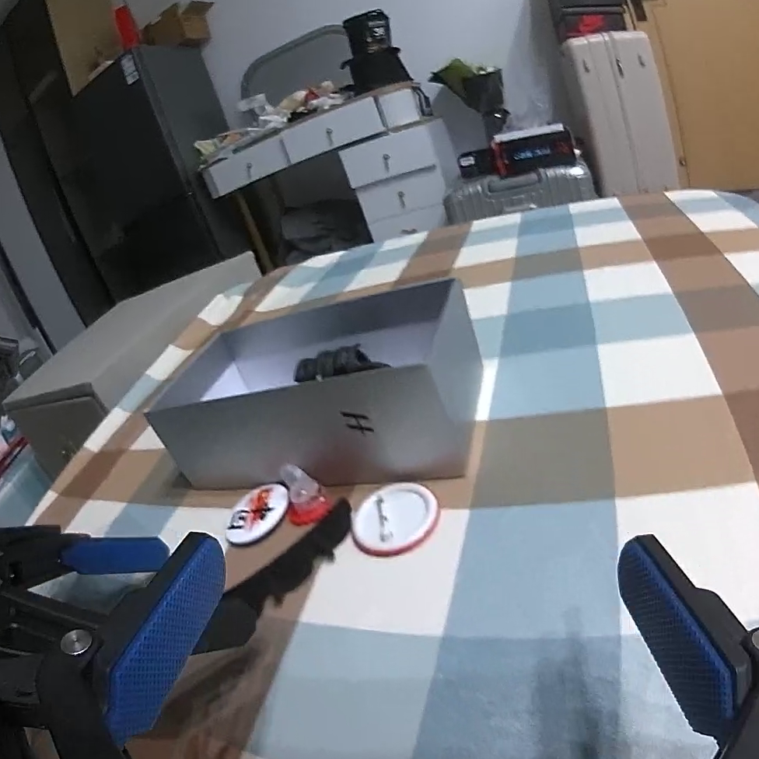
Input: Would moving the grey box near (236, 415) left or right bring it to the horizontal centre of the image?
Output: right
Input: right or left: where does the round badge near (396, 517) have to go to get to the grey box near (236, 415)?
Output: left
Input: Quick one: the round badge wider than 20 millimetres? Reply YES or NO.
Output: YES
